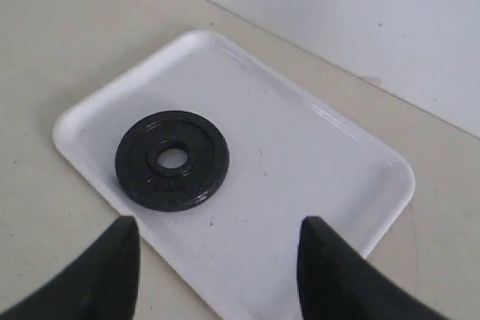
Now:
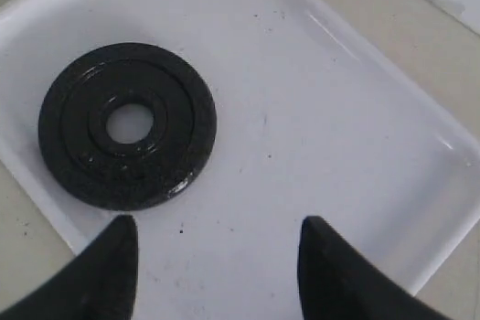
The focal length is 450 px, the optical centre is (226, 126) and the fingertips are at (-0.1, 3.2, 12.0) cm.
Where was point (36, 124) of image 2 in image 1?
[113, 161]
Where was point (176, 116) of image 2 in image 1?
[203, 151]
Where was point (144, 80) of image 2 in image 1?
[182, 131]
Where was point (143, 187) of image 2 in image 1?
[184, 196]
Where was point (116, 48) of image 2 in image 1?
[164, 113]
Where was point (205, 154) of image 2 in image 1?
[223, 174]
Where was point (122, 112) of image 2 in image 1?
[167, 152]
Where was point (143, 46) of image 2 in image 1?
[181, 112]
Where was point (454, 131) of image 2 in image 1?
[385, 151]
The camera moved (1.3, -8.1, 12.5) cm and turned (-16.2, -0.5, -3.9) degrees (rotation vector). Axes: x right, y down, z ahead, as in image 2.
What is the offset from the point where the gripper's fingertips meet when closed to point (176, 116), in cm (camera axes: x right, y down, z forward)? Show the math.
In image 1: (203, 151)
Lens distortion: small
Corrected for the turn = (203, 151) rotated by (16.2, 0.5, 3.9) degrees = (209, 21)
Shift in y = 21 − 116 = -95 px
Pixels from centre = 21 − 126 = -105 px
Depth = (focal length × move down − pixels from centre × move ahead) / shift = (450 × (-8.1) − (-105) × 12.5) / (-95) = (-3645 − (-1312.5)) / (-95) = -2332.5 / (-95) = 24.6 cm
Right of the camera = (x − centre x) × depth / focal length = (176 − 226) × 24.6 / 450 = -2.7 cm
Down from the camera = (y − centre y) × depth / focal length = (116 − 126) × 24.6 / 450 = -0.5 cm
From the fingertips = (right, down, depth) − fingertips = (-2.7, -0.5, 24.6) − (-0.1, 3.2, 12.0) = (-2.6, -3.7, 12.6) cm
Between the fingers? no
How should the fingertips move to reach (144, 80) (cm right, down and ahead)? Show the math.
In image 1: (182, 131)
Lens distortion: small
Corrected for the turn = (182, 131) rotated by (16.2, 0.5, 3.9) degrees = (189, -2)
Shift in y = -2 − 80 = -82 px
Pixels from centre = -2 − 126 = -128 px
Depth = (focal length × move down − pixels from centre × move ahead) / shift = (450 × (-8.1) − (-128) × 12.5) / (-82) = (-3645 − (-1600)) / (-82) = -2045 / (-82) = 24.9 cm
Right of the camera = (x − centre x) × depth / focal length = (144 − 226) × 24.9 / 450 = -4.5 cm
Down from the camera = (y − centre y) × depth / focal length = (80 − 126) × 24.9 / 450 = -2.5 cm
From the fingertips = (right, down, depth) − fingertips = (-4.5, -2.5, 24.9) − (-0.1, 3.2, 12.0) = (-4.4, -5.7, 12.9) cm
Between the fingers? no
